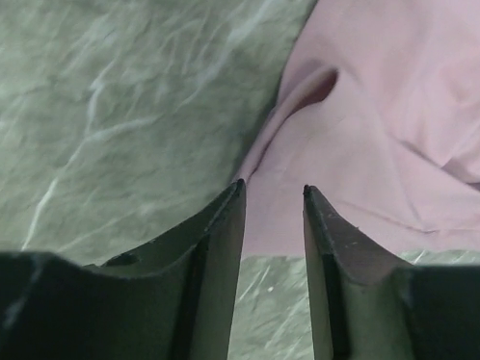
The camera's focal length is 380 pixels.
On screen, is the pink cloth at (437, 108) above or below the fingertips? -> Above.
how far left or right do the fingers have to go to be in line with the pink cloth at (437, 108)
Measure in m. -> Right by 0.099 m.
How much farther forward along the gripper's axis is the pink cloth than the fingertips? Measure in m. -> Approximately 0.092 m.
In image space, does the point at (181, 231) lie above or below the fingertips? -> Below.
